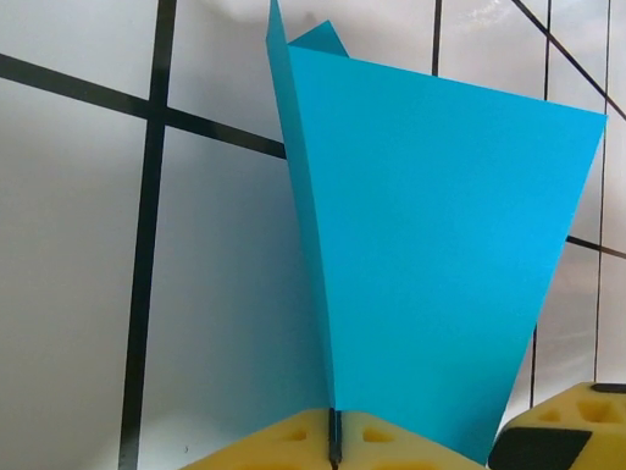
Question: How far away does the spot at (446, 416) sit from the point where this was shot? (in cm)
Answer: 11.9

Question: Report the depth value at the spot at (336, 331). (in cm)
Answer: 10.8

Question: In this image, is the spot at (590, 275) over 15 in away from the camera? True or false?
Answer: False.

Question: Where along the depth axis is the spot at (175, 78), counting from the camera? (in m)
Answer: 0.105

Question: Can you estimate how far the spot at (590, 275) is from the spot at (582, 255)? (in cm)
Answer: 1.8

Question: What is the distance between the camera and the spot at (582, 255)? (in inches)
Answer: 11.0

